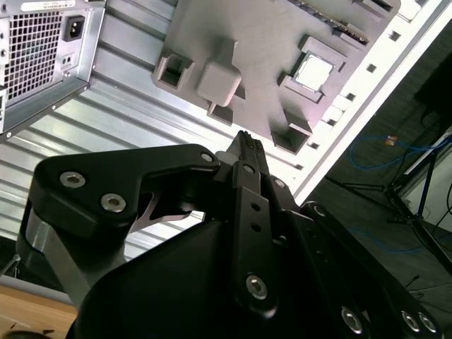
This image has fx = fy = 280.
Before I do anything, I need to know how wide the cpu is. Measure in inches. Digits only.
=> 1.4
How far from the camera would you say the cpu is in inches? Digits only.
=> 12.8
